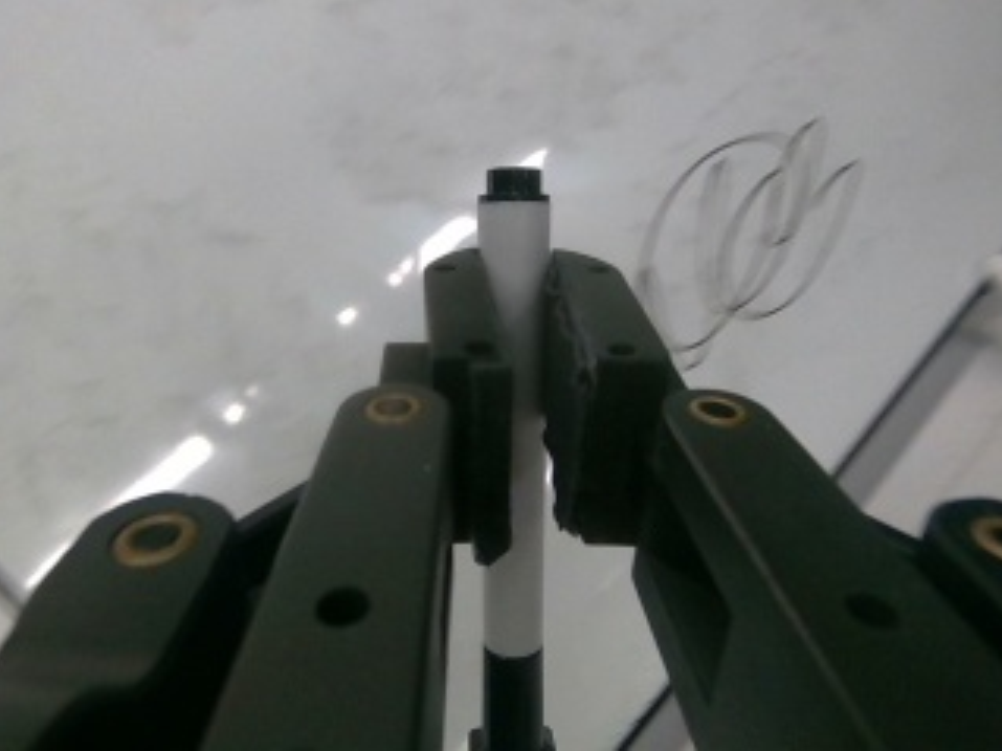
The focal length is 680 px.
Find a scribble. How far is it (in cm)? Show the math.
Location: (746, 252)
Edge pixels: (703, 159), (794, 302)
Apparent size = √((794 − 703)² + (302 − 159)²) = 169 px
True size ≈ 5.4 cm
Depth = focal length × true size ÷ apparent size = 680 × 5.4 ÷ 169 = 21.7 cm
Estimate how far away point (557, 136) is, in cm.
20.3
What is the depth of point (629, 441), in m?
0.088
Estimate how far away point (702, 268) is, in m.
0.209
